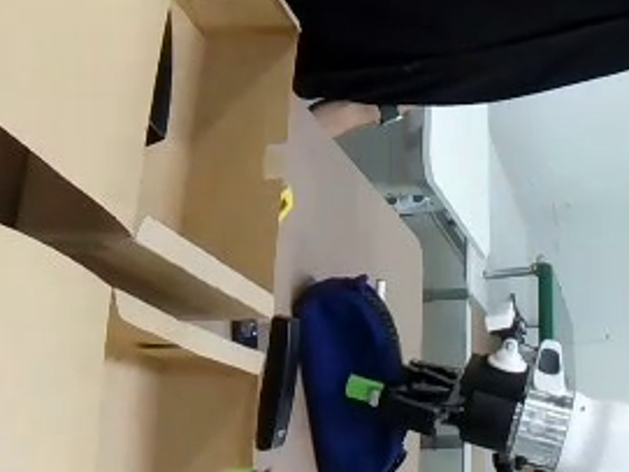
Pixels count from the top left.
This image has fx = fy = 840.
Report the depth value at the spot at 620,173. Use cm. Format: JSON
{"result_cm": 323.0}
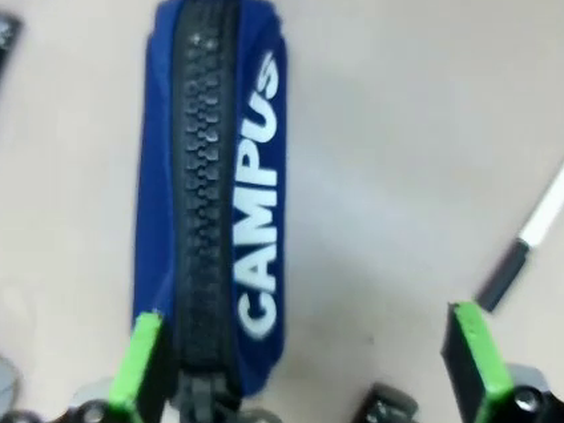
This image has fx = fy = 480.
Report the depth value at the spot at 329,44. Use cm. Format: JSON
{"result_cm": 28.7}
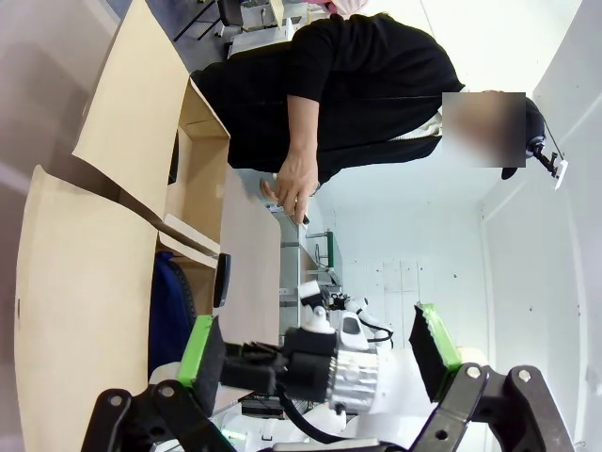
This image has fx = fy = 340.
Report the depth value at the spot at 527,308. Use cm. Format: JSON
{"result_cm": 228.0}
